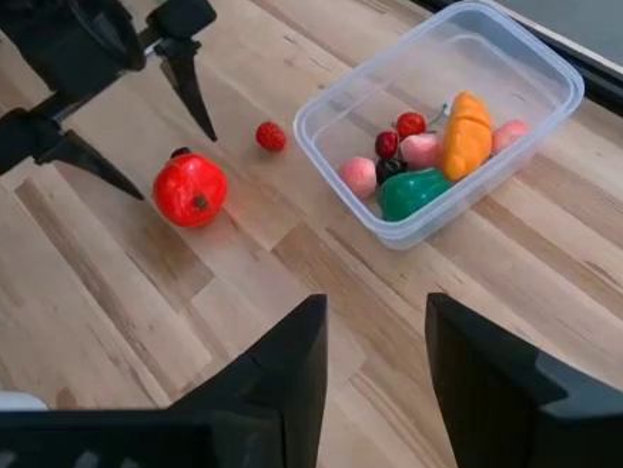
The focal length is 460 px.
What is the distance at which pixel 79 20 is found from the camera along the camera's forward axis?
0.29 metres

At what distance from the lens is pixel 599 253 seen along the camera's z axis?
0.33 metres

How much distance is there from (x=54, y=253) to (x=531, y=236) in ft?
1.35

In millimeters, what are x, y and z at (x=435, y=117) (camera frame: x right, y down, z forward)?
(108, -101, 397)

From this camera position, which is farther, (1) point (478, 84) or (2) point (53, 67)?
(1) point (478, 84)

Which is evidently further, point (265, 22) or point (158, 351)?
point (265, 22)

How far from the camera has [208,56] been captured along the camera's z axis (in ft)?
1.60

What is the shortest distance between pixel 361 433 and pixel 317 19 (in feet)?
1.29

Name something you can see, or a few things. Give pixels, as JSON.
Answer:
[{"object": "clear tupperware", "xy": [543, 63]}]

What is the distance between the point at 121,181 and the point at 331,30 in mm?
252

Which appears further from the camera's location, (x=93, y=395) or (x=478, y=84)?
(x=478, y=84)

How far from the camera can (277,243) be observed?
390 millimetres

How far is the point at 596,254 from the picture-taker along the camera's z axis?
32.8cm

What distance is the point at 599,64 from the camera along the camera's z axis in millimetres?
367

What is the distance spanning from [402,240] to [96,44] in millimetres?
253

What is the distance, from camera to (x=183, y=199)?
37.4 centimetres

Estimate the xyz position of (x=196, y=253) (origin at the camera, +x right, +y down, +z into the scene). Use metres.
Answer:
(-0.098, 0.016, 0.403)

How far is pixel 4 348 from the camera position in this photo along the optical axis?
1.341ft
